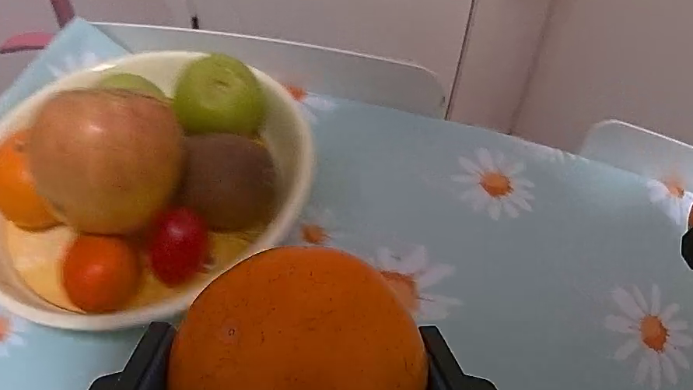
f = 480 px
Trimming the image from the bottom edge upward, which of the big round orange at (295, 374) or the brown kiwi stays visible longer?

the brown kiwi

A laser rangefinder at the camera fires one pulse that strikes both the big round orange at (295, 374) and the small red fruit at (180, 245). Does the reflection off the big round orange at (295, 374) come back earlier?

yes

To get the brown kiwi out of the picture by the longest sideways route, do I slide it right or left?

right

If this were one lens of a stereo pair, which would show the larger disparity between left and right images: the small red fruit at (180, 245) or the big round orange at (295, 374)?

the big round orange

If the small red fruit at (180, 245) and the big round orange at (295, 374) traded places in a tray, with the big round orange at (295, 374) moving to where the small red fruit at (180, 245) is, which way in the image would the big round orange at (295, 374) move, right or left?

left

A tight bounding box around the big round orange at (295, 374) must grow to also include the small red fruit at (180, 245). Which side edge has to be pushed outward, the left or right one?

left

